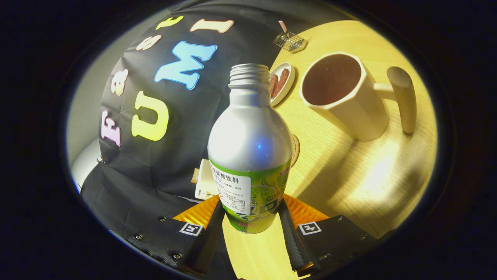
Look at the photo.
Q: Tell me the distance from the viewpoint to the uncapped bottle at 250,148. No need to be exact.
A: 7cm
Q: Tell me the distance from the viewpoint to the yellow wooden worktop at 349,174. No need to be exact.
A: 15cm
Q: Tell me the distance from the viewpoint to the black cloth wall at 155,171. No need to be exact.
A: 66cm
Q: Tell me the distance from the viewpoint to point 313,170. No need to be exact.
A: 21cm
